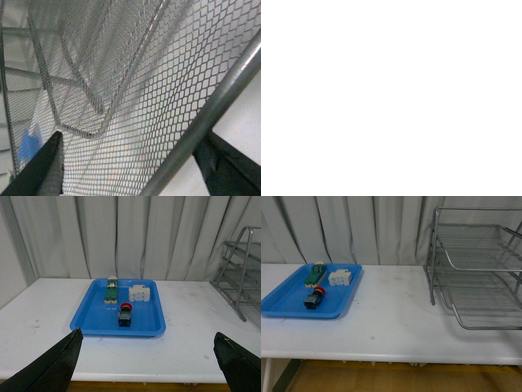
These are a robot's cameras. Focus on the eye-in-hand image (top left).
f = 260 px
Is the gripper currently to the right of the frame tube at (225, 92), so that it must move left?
No
